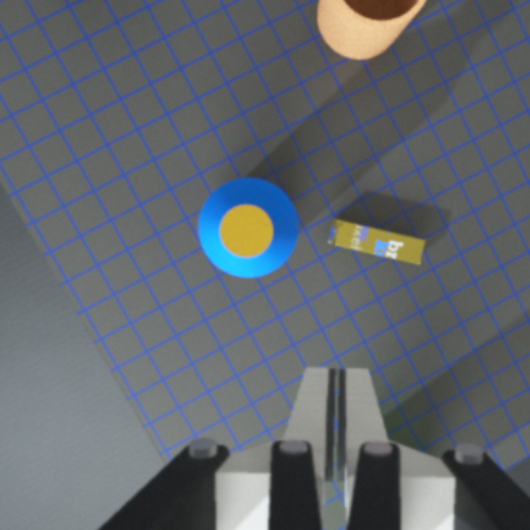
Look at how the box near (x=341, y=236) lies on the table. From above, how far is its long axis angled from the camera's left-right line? 13 degrees
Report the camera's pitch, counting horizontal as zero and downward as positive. 85 degrees
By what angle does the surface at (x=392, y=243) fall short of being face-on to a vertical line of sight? 0 degrees
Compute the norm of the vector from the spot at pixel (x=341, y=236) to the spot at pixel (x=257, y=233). 7 inches
